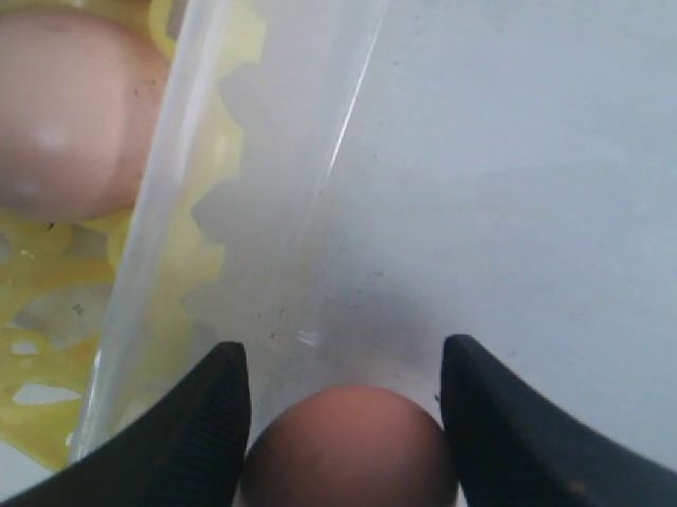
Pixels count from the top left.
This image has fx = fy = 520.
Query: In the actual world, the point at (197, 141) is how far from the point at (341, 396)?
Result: around 62 mm
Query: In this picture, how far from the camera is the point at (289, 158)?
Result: around 146 mm
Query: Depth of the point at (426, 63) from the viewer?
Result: around 130 mm
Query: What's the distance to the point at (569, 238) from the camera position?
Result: around 122 mm
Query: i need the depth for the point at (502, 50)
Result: around 123 mm
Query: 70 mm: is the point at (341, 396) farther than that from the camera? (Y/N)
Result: Y
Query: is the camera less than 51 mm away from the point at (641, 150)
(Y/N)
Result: N
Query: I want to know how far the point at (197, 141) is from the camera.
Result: around 113 mm
